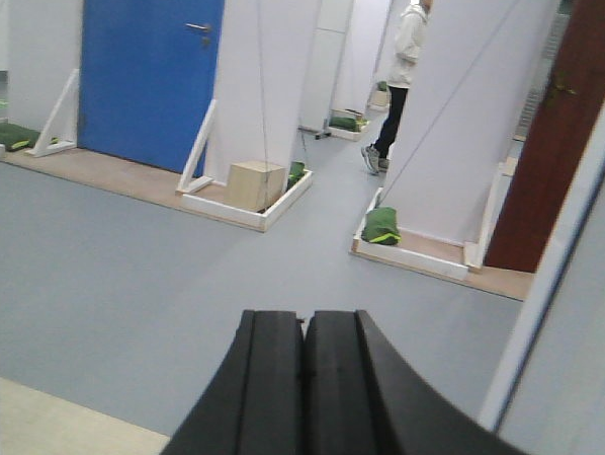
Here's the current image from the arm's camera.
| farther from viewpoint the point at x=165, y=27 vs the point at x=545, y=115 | The point at x=165, y=27. |
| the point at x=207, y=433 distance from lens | 0.08 metres. |
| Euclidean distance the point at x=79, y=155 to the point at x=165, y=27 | 1.12 metres. |
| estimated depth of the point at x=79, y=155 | 3.58 metres. |
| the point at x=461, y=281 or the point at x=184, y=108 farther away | The point at x=184, y=108. |
